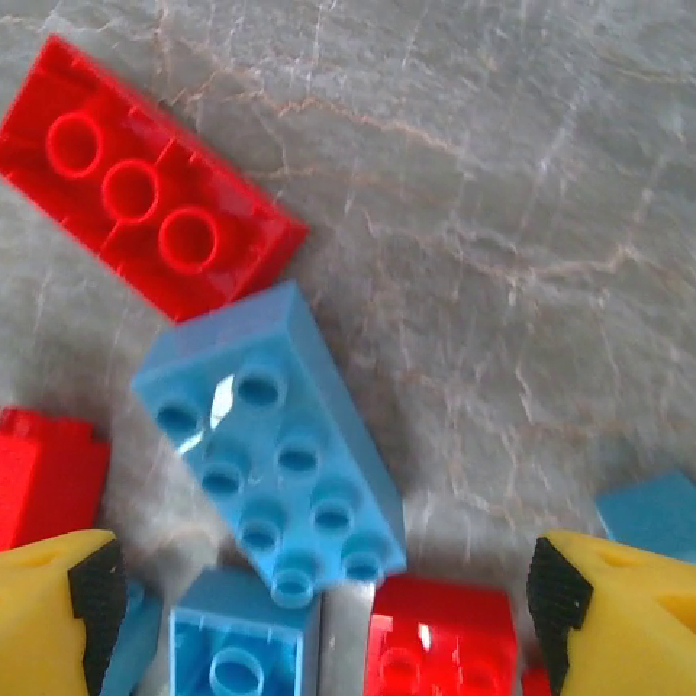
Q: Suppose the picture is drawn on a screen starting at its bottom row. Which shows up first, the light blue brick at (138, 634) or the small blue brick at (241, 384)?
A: the light blue brick
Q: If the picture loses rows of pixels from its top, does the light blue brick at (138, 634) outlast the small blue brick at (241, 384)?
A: yes
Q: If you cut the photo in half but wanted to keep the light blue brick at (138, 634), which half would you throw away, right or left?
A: right
